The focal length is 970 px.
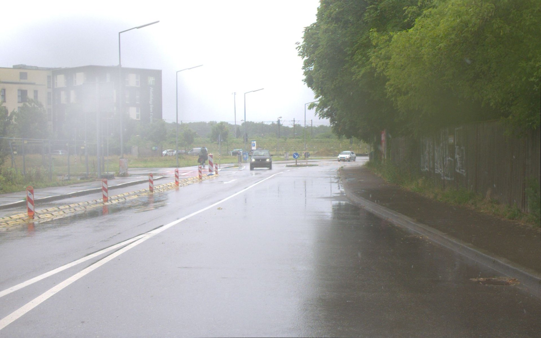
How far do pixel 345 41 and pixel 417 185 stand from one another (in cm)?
851

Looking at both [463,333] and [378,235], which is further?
[378,235]

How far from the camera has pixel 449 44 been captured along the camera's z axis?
14.8 metres

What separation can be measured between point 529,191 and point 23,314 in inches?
562

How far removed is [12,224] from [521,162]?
10967 millimetres

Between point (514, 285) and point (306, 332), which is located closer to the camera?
point (306, 332)

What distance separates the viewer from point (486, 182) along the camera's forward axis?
24.0 m

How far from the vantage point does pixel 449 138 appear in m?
29.5

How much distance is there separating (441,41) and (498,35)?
898mm

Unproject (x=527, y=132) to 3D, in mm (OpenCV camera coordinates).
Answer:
(5600, -713, 20914)

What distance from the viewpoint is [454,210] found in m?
21.8

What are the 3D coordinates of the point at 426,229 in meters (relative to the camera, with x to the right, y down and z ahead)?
(3.02, 1.21, 18.43)

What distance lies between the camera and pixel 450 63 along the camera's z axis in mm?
15701

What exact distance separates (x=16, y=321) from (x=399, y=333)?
3310mm

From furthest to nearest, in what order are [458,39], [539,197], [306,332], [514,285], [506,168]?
[506,168] → [539,197] → [458,39] → [514,285] → [306,332]

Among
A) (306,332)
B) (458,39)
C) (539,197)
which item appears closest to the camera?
(306,332)

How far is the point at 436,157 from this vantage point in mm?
33071

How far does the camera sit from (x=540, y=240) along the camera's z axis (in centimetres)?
1510

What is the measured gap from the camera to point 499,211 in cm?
2106

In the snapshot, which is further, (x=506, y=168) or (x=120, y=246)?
(x=506, y=168)

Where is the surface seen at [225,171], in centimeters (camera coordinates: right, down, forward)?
(-244, 35, 5491)

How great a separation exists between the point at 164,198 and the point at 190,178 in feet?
37.7

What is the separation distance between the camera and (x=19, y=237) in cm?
2165
